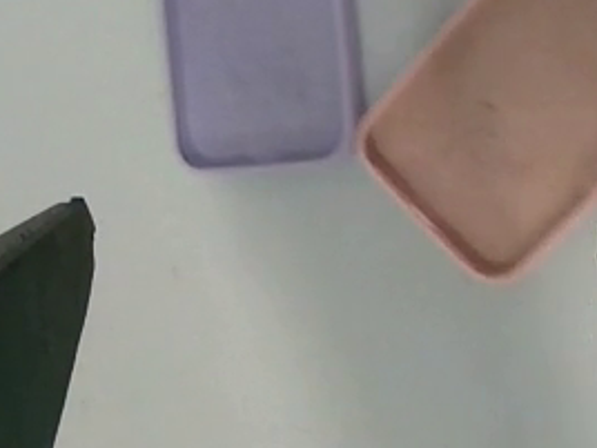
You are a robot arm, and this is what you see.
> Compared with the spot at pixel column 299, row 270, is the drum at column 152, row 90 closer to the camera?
I don't see the drum anywhere in the frame.
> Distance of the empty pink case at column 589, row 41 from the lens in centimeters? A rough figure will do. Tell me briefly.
Around 27cm.
